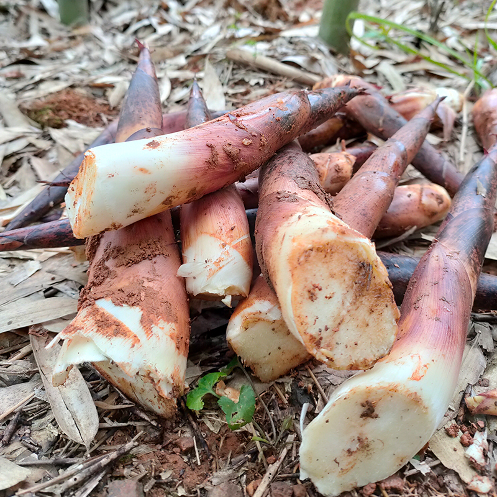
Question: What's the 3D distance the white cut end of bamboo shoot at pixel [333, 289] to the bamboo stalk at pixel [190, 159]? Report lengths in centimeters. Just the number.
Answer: 12.5

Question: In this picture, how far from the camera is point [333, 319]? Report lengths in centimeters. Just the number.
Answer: 35.4

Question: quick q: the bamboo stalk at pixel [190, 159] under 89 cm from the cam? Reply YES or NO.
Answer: YES.

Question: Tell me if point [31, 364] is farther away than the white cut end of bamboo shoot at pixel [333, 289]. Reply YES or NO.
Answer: YES.

